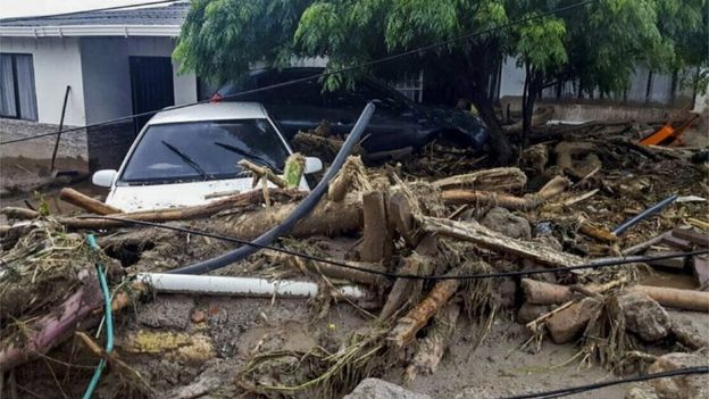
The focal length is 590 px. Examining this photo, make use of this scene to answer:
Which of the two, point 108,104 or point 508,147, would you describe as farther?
point 108,104

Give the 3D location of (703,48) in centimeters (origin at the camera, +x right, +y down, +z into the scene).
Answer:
(508, -220, 857)

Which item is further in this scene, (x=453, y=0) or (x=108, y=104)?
(x=108, y=104)

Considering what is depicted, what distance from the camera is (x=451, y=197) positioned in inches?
189

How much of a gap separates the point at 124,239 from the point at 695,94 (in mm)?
13113

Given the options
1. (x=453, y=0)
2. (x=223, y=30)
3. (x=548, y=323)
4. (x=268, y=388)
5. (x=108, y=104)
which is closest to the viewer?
(x=268, y=388)

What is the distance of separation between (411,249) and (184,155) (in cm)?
278

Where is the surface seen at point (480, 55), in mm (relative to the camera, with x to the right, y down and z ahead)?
(1690, -1942, 7926)

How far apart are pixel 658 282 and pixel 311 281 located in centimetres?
316

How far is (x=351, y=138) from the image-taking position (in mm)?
4461

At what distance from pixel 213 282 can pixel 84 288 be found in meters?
0.82

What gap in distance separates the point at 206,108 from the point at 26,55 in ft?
24.3

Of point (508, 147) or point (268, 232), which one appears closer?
point (268, 232)

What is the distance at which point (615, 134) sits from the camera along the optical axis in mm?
11289

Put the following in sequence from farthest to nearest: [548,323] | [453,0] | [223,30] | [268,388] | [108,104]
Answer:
[108,104] > [223,30] > [453,0] > [548,323] > [268,388]

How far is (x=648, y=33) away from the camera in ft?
21.2

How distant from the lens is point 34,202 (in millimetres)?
10445

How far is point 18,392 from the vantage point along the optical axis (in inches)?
132

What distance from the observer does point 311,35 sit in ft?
21.6

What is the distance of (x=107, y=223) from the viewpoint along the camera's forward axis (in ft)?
14.7

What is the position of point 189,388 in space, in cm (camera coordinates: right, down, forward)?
(-95, 109, 340)

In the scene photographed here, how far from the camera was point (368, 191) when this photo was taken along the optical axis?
13.1 feet

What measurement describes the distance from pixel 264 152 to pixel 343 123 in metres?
3.40
